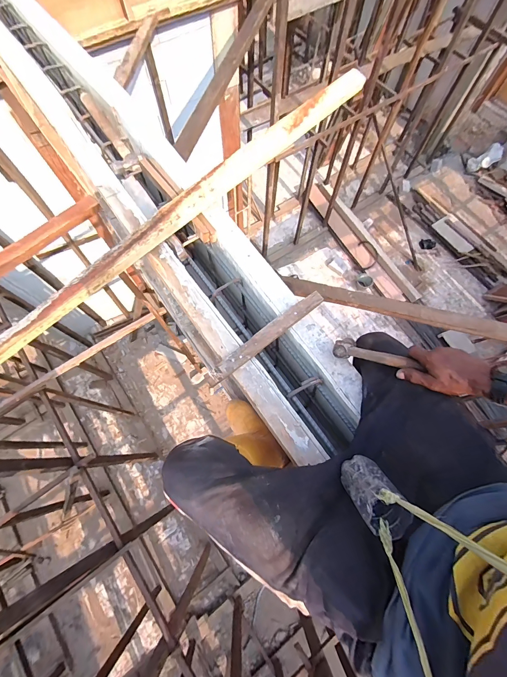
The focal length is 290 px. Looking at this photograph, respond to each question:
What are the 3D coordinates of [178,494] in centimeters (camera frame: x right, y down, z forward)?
(-11.5, 23.9, 45.1)

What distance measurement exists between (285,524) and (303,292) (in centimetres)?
83.6

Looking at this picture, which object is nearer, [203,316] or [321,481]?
[321,481]

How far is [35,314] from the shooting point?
59.9 centimetres

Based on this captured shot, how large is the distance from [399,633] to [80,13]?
260.5 centimetres

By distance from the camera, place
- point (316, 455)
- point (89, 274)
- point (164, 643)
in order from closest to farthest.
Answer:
point (316, 455) → point (89, 274) → point (164, 643)

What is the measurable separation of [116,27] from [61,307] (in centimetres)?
199.0

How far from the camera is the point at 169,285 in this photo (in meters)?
0.69

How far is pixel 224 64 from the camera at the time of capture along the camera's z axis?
4.947ft

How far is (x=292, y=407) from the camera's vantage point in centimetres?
59.8

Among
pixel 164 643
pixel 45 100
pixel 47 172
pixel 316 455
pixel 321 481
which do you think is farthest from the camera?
pixel 47 172

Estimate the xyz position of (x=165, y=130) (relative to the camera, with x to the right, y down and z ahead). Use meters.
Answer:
(-0.664, -1.574, 2.221)

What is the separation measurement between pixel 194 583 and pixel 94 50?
3.38m

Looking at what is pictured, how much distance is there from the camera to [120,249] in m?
0.65

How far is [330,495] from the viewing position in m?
0.47

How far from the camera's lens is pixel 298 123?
78.1cm

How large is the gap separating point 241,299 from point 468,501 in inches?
24.18

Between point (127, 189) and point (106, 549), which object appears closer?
point (127, 189)

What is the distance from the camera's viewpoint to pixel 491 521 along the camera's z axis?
0.35 m

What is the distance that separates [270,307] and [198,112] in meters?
1.26

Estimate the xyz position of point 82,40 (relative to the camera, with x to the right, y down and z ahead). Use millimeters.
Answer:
(-947, -1646, 1624)

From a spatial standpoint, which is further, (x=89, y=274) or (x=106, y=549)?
(x=106, y=549)

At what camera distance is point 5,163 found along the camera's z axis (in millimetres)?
1871
